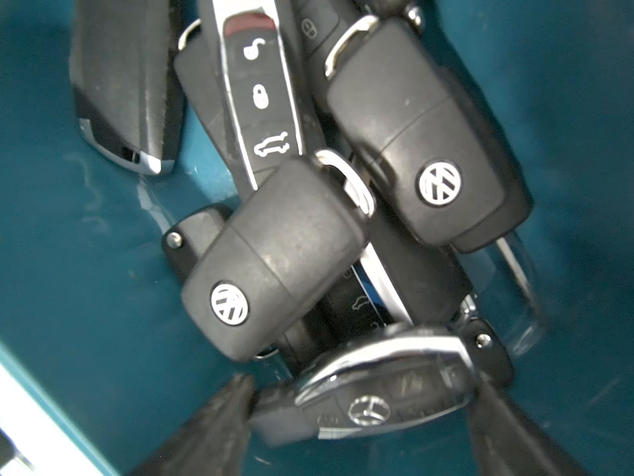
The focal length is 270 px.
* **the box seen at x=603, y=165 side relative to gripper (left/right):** right
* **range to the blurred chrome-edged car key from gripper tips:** 1.6 cm
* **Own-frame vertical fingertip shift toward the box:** up
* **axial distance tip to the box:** 1.9 cm
